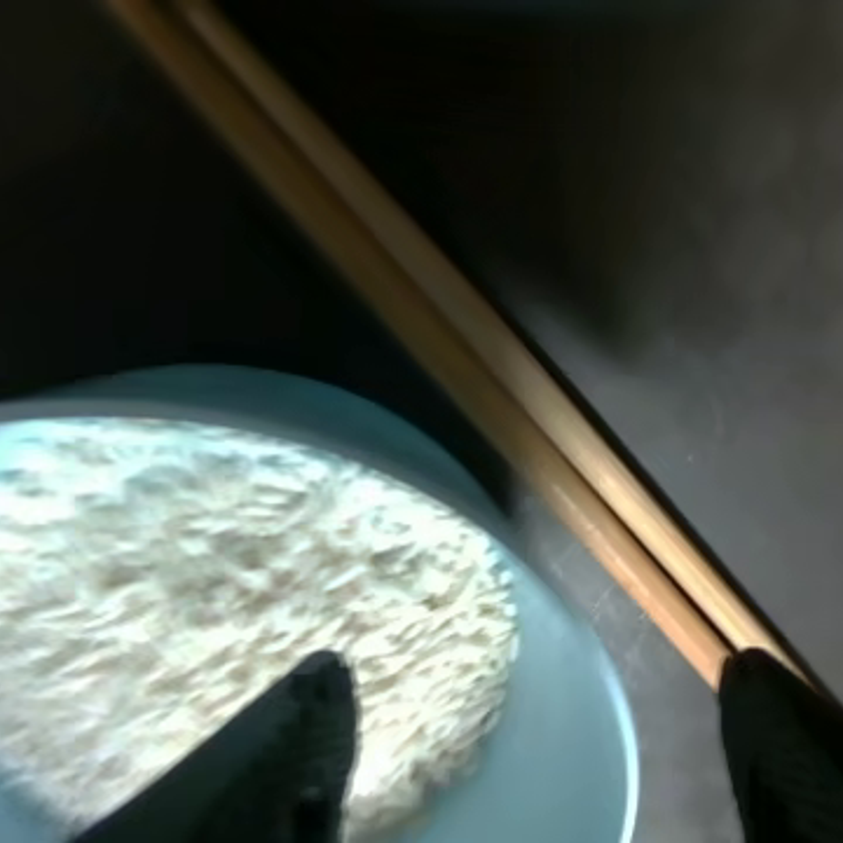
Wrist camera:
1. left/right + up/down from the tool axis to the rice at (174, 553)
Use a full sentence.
The lateral and vertical move bringing the gripper in line with the rice is 5.5 cm left and 0.2 cm up.
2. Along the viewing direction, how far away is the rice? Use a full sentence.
The range from the camera to the rice is 11.9 cm.
